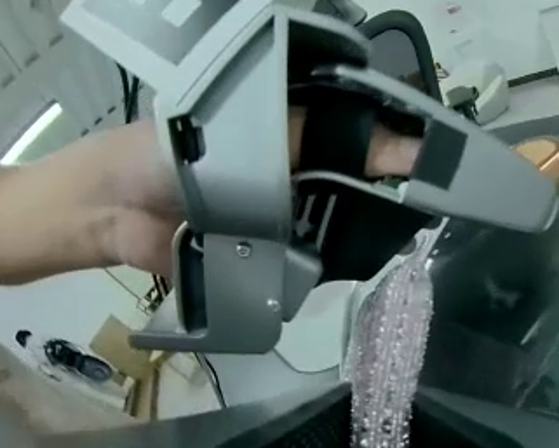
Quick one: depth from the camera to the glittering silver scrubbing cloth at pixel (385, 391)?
5.4 cm
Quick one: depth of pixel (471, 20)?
193.4 cm
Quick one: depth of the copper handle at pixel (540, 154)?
8.6 cm
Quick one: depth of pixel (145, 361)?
319.4 cm
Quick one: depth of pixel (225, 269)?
11.5 cm
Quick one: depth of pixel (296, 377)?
22.4 cm
